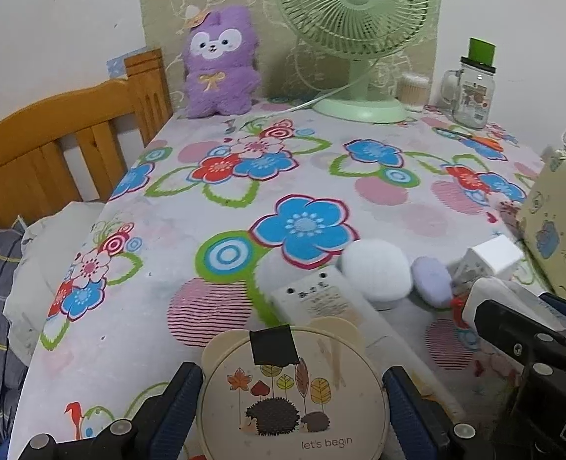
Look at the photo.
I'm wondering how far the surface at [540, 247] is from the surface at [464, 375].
Looks like 6.3 inches.

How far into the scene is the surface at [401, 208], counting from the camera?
It's about 10.5 inches away.

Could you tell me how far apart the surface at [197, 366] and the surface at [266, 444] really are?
Just about 1.6 inches.

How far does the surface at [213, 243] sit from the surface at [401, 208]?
roughly 6.7 inches

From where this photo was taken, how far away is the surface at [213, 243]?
Estimated at 9.4 inches.

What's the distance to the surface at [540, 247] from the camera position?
7.9 inches.

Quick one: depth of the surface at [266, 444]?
3.4 inches or so.

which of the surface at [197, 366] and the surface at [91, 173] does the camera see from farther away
It's the surface at [91, 173].

